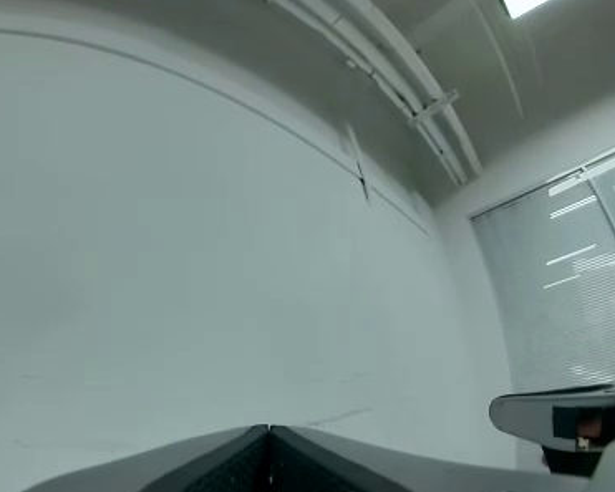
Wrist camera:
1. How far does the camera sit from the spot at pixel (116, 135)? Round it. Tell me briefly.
Estimated at 0.52 m.
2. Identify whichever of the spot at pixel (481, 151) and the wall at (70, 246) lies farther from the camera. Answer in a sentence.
The spot at pixel (481, 151) sits farther back.
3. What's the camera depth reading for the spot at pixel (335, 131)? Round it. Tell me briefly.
Approximately 1.58 m.
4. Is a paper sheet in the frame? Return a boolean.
false
